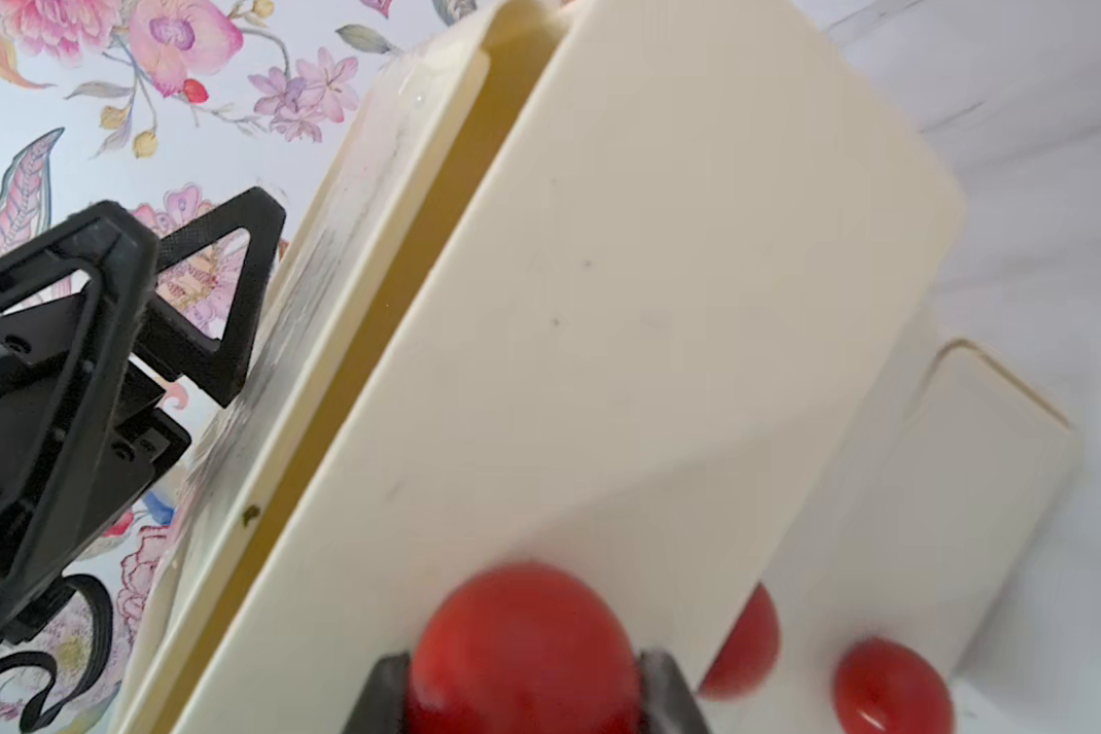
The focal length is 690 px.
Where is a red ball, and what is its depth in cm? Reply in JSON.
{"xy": [524, 698], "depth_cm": 7.6}
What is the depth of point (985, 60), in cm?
31.2
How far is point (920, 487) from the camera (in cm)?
18.9
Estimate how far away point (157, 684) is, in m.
0.139
